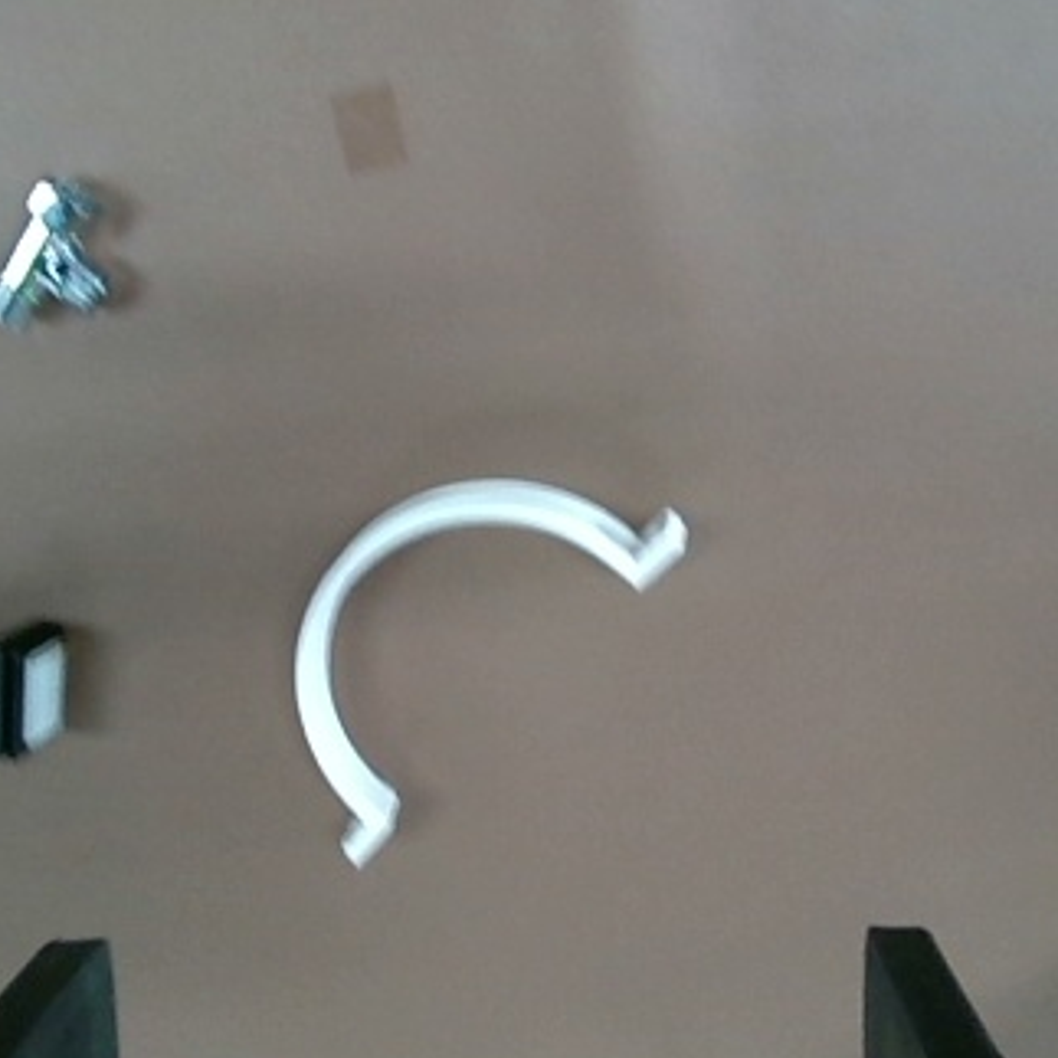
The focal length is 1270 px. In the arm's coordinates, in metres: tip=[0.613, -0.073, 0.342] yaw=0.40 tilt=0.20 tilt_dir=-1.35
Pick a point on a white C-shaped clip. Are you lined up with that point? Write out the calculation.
White C-shaped clip: at (637, 555)
Where the gripper would land: (580, 390)
Gap right in the image: about 0.021 m
Gap up in the image: about -0.062 m
Image right, in the arm's axes = (cos(yaw), sin(yaw)) = (cos(0.40), sin(0.40)) = (0.921, 0.389)
Image up, in the arm's axes = (-sin(yaw), cos(yaw)) = (-0.389, 0.921)
Move = gap right * image right + gap up * image up = 0.021 * (0.921, 0.389) + (-0.062) * (-0.389, 0.921) = (0.043, -0.049) m
Goal = tip + move = (0.613, -0.073) + (0.043, -0.049) = (0.656, -0.122) m
Distance to move = sqrt(0.043^2 + (-0.049)^2) = 0.065 m
Lined up (within 0.02 m)? 0.065 >= 0.02, so no
